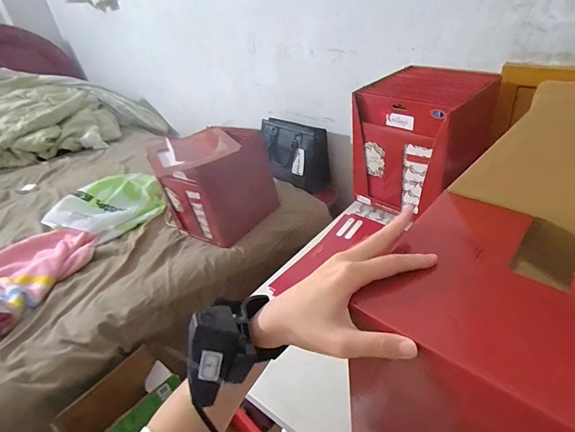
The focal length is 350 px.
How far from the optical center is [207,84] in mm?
1571

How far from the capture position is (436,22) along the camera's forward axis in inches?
30.89

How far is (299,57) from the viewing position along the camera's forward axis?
109.0 cm

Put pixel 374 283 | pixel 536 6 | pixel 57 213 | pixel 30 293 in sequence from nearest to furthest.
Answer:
pixel 374 283, pixel 536 6, pixel 30 293, pixel 57 213

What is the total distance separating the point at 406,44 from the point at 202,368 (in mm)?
890

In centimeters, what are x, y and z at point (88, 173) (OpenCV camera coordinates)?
(-78.3, -16.9, 147.5)

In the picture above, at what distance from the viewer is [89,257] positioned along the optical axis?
985 mm

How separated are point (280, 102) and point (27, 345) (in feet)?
3.209

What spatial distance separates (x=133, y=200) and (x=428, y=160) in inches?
36.42

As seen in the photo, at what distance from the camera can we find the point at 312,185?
1.166 meters

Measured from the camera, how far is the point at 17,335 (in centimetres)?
77.5

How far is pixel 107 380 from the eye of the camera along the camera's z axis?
0.711 metres

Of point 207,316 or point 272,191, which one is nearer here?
point 207,316

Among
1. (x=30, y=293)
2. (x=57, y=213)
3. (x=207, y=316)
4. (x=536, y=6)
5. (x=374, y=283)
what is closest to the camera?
(x=207, y=316)

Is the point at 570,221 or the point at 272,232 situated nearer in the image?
the point at 570,221

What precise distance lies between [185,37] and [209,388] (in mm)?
1586

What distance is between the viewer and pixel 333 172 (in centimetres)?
120.5

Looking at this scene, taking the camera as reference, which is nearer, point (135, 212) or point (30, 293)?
point (30, 293)

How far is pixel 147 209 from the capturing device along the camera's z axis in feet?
3.754

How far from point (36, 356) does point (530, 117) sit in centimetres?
89.3

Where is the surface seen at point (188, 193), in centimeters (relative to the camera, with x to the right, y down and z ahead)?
(-23.8, -5.6, 87.7)

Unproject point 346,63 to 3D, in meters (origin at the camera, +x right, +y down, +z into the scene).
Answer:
(0.174, -0.443, 0.997)

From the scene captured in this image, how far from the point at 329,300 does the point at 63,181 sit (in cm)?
152.1
